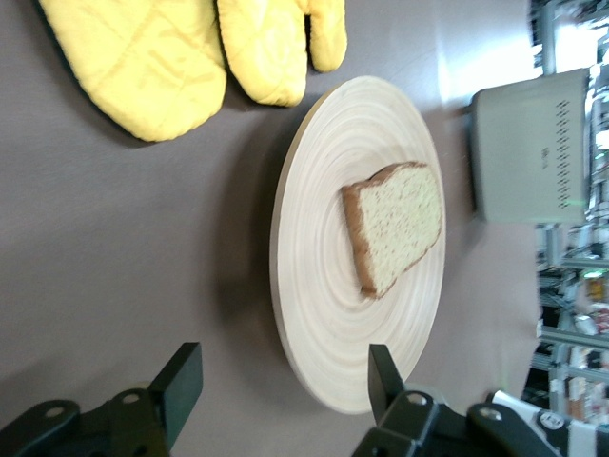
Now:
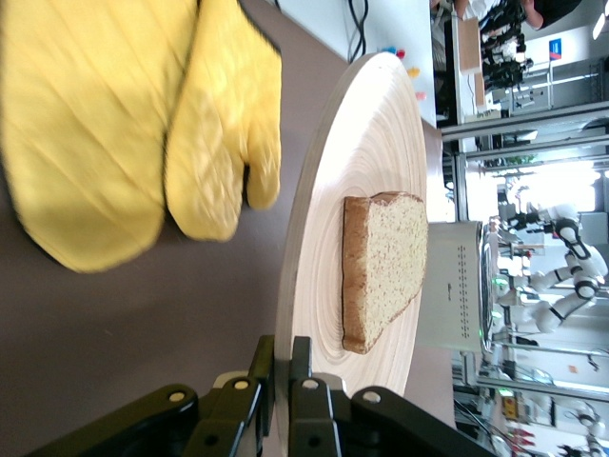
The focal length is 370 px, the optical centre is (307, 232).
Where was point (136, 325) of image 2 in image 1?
[219, 201]
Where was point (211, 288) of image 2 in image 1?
hidden
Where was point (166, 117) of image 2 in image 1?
out of view
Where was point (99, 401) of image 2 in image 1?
[199, 274]
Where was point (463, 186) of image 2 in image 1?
[551, 45]
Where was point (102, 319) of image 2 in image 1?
[185, 195]
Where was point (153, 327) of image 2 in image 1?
[236, 204]
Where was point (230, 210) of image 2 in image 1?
[296, 70]
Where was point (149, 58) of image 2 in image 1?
out of view
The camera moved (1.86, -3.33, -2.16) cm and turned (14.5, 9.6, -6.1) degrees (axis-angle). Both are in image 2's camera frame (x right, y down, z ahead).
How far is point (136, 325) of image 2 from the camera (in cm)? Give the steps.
Same point in image 1: (219, 201)
Lens distortion: small
With the camera's turn undone = (219, 201) rotated by (-14.5, -9.6, 6.1) degrees = (148, 283)
Parallax in y = 283 − 325 = -42 px
Pixels from centre = 283 − 232 = 51 px
Depth = (focal length × move down − pixels from centre × move ahead) ÷ parallax = (370 × (-3.33) − 51 × (-2.16)) ÷ (-42) = (-1232.1 − (-110.16)) ÷ (-42) = -1121.94 ÷ (-42) = 26.7 cm
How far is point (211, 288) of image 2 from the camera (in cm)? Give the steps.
Same point in image 1: hidden, so can't triangulate
Depth ≈ 32.6 cm
